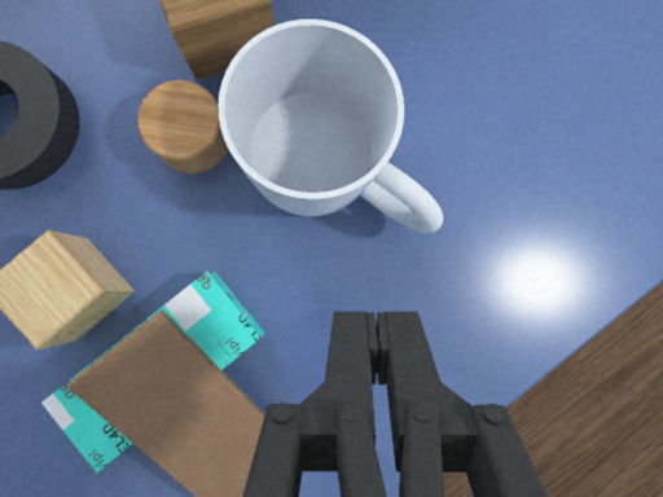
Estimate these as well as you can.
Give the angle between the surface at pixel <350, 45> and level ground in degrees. 89
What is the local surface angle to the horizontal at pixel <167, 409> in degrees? 21
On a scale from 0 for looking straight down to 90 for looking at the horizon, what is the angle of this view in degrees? 6
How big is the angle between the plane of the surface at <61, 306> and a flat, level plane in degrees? 0
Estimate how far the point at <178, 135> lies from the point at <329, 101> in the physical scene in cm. 7.9
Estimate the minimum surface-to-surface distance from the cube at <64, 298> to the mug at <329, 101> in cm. 7.7
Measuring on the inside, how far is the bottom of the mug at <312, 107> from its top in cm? 5.6
